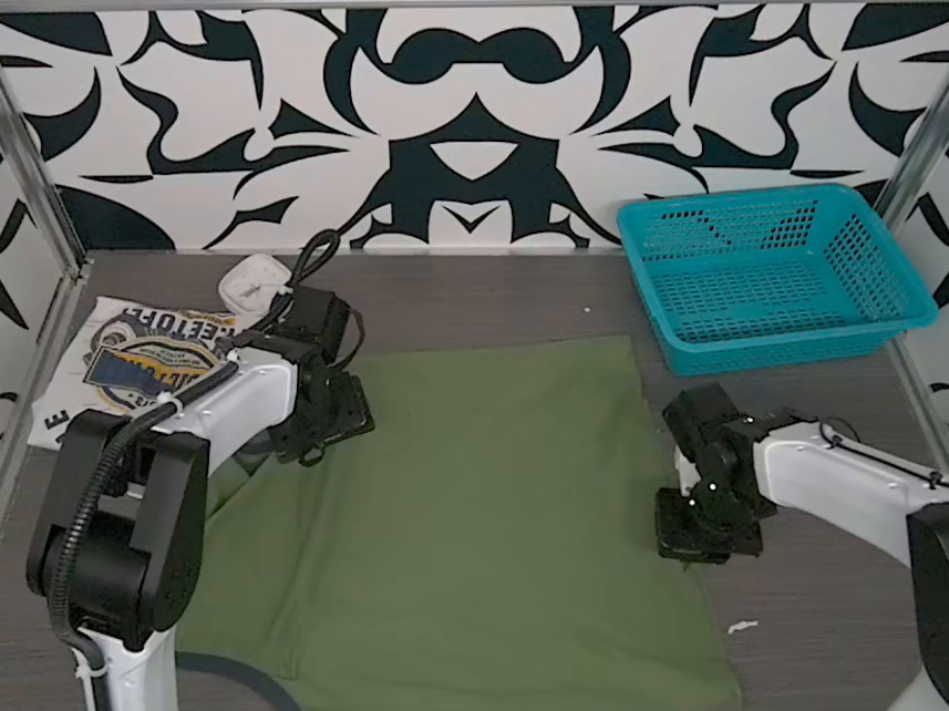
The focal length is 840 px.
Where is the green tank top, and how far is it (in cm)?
(502, 546), 94.5 cm
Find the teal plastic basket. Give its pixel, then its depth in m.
(796, 274), 1.217 m
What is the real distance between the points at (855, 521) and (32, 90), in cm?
103.7
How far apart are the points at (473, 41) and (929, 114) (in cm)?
60.2
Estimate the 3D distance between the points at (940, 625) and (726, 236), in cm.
78.3
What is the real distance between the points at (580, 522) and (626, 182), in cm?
50.4
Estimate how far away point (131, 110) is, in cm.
109.5
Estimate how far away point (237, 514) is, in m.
0.951
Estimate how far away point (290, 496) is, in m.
0.967
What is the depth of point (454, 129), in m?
1.120
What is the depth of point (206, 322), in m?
1.116
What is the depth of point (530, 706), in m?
0.818
